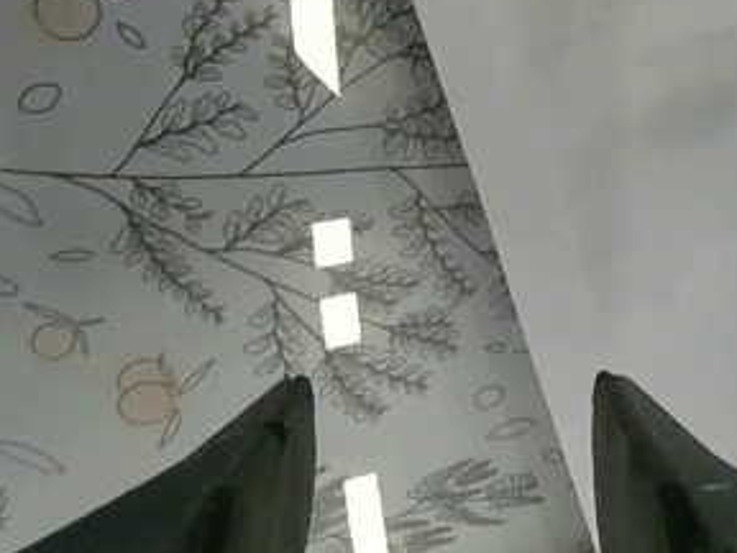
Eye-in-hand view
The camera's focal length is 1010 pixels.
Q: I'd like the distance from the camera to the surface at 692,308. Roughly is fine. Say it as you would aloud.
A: Twenty-one centimetres.
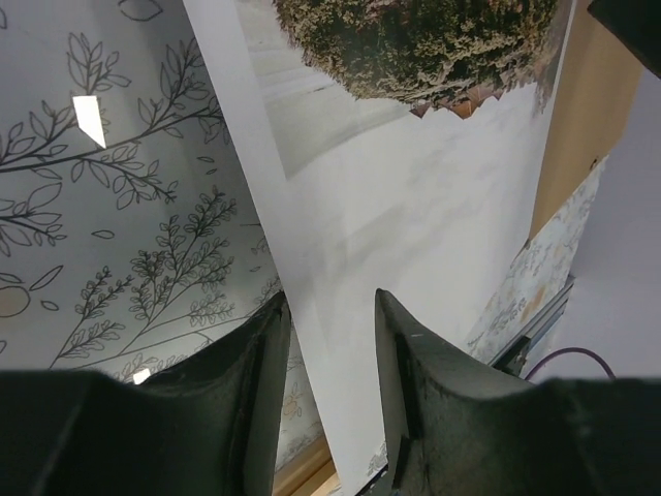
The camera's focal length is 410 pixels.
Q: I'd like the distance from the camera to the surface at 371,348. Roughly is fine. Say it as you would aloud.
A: Twenty-five centimetres.
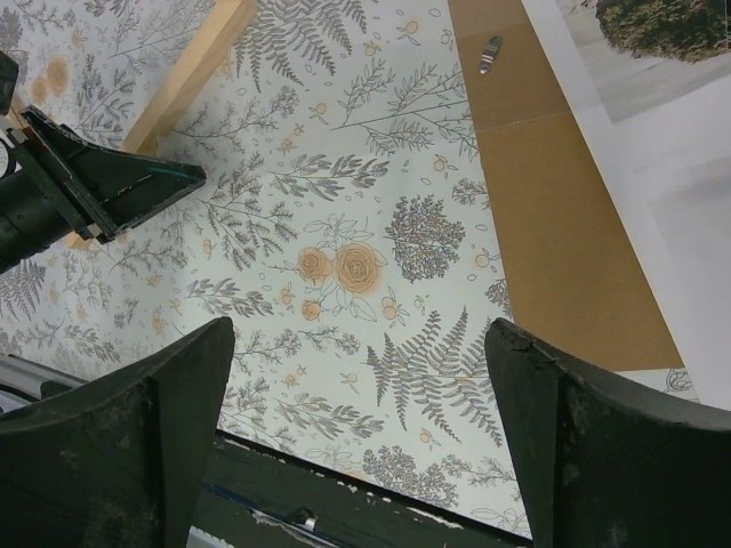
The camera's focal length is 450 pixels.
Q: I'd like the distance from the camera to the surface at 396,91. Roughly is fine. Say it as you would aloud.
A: Thirty-two centimetres.
